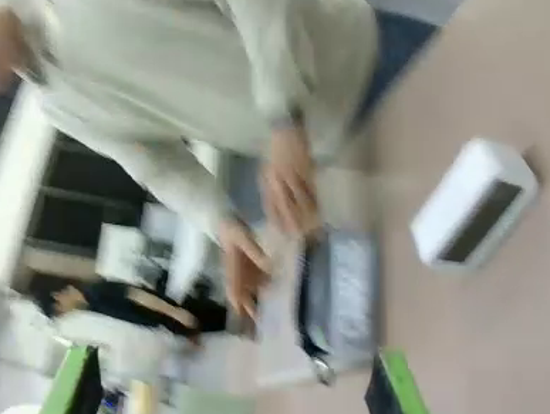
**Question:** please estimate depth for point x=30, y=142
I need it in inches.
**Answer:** About 201.0 in.

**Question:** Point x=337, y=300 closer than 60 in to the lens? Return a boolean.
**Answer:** True

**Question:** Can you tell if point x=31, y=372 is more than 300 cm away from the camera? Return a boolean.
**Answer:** True

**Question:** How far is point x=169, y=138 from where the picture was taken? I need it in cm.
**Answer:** Somewhere near 98.6 cm.

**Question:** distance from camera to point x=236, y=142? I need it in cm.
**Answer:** I'd estimate 97.4 cm.

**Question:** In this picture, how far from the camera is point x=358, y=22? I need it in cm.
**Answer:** Its depth is about 90.1 cm.

